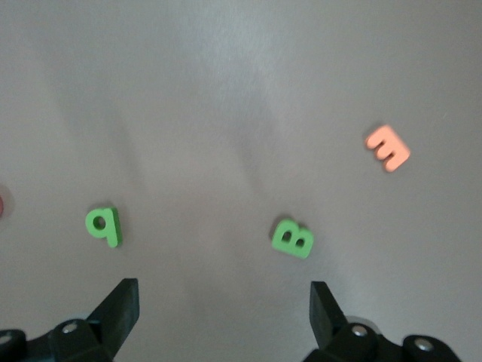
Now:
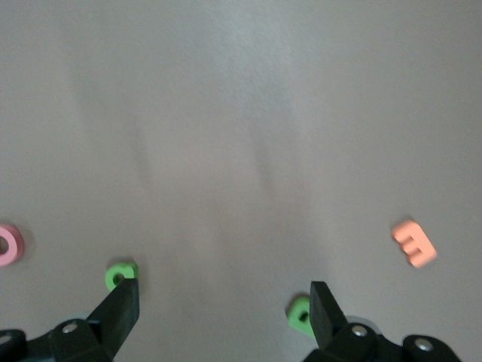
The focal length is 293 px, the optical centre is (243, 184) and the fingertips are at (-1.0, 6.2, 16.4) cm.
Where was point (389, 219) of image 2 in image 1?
[362, 129]
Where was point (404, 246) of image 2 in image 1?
[378, 153]
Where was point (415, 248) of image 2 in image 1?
[388, 152]
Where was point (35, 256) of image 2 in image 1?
[14, 212]
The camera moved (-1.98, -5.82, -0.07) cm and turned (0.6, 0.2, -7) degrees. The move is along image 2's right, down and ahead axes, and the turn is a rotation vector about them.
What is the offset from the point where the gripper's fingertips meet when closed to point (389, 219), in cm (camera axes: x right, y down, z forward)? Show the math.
Same point in image 1: (362, 129)
Lens distortion: small
With the camera's turn undone = (362, 129) rotated by (-0.6, -0.2, 7) degrees = (366, 147)
Disparity in y = 147 − 219 = -72 px
Pixels from centre = 147 − 184 = -37 px
Depth = (focal length × move down − pixels from centre × move ahead) ÷ disparity = (293 × (-5.82) − (-37) × (-0.07)) ÷ (-72) = (-1705.26 − 2.59) ÷ (-72) = -1707.85 ÷ (-72) = 23.7 cm
Right of the camera ≈ 11.9 cm
Down from the camera ≈ 2.9 cm
Offset = (right, down, depth) − fingertips = (11.9, 2.9, 23.7) − (-1.0, 6.2, 16.4) = (12.9, -3.3, 7.3) cm
Is that point where the fingertips would close? no
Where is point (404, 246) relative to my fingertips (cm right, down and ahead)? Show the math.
Same point in image 1: (378, 153)
Lens distortion: small
With the camera's turn undone = (378, 153) rotated by (-0.6, -0.2, 7) degrees = (379, 173)
Disparity in y = 173 − 246 = -73 px
Pixels from centre = 173 − 184 = -11 px
Depth = (focal length × move down − pixels from centre × move ahead) ÷ disparity = (293 × (-5.82) − (-11) × (-0.07)) ÷ (-73) = (-1705.26 − 0.77) ÷ (-73) = -1706.03 ÷ (-73) = 23.4 cm
Right of the camera ≈ 13.0 cm
Down from the camera ≈ 5.1 cm
Offset = (right, down, depth) − fingertips = (13.0, 5.1, 23.4) − (-1.0, 6.2, 16.4) = (14.0, -1.1, 7.0) cm
Is that point where the fingertips would close? no
